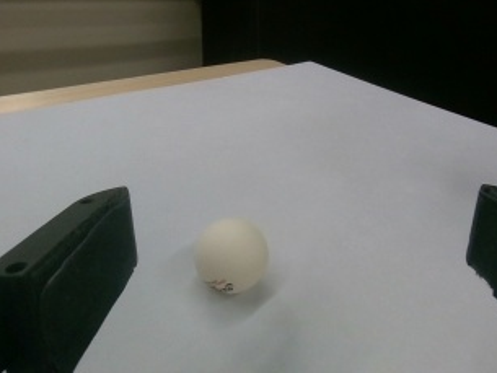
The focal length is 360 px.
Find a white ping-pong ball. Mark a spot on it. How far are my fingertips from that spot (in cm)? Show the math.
Where the fingertips would meet: pixel (295, 201), depth ≈ 11.4 cm
White ping-pong ball: pixel (230, 254), depth ≈ 17.6 cm
Ahead = object depth - fingertip depth = 17.6 - 11.4 = 6.2 cm
Right of the fingertips ≈ -2.7 cm
Down from the fingertips ≈ 3.1 cm
Straight-line distance = √(ahead² + right² + down²) = √(6.2² + (-2.7)² + 3.1²) = 7.4 cm
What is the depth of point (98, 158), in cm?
29.0
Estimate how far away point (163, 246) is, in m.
0.22
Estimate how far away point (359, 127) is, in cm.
40.6
